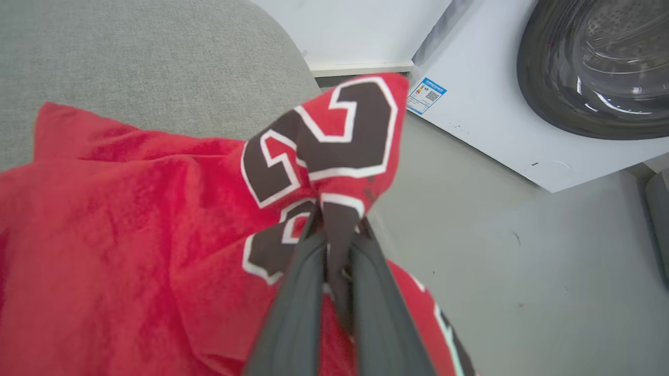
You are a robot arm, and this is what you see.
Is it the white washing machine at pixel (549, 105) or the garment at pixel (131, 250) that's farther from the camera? white washing machine
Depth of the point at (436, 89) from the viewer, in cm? 66
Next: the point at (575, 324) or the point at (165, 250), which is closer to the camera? point at (165, 250)
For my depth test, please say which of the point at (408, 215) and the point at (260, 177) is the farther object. point at (408, 215)
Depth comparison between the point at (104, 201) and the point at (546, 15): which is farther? point at (546, 15)
